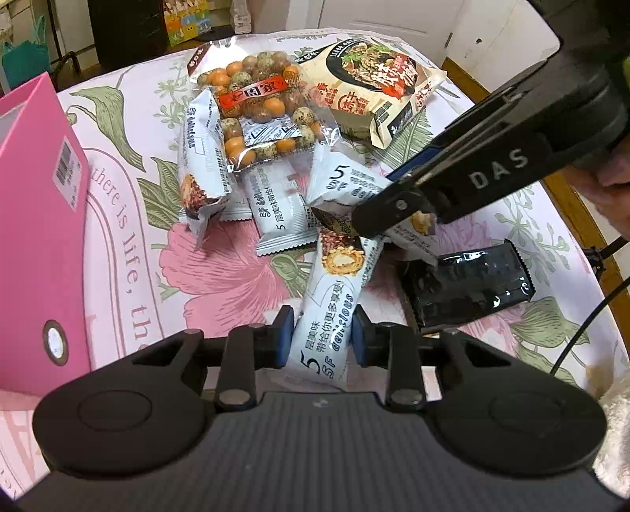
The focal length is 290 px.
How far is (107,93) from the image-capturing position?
26.1cm

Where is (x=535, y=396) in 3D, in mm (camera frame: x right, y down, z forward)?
(52, 37, 49)

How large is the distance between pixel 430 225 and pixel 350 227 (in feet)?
0.166

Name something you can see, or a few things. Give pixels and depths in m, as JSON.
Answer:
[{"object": "black packet", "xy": [469, 284], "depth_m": 0.187}, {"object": "floral tablecloth", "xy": [130, 221], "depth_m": 0.184}]

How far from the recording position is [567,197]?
1029 mm

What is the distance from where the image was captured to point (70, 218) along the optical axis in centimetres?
15.4

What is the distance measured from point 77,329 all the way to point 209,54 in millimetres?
271

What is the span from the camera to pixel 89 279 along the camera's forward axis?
16.0 centimetres

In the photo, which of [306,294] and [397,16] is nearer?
[306,294]

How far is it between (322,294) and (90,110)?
0.338 meters

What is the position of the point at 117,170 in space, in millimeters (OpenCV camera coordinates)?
(-173, -63, 205)

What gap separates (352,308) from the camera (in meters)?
0.142

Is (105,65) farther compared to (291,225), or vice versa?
(105,65)

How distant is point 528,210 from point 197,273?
32.2 cm

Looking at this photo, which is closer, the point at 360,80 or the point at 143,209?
the point at 143,209

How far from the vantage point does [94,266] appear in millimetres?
165

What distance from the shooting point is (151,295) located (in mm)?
162

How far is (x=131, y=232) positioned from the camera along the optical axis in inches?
7.09
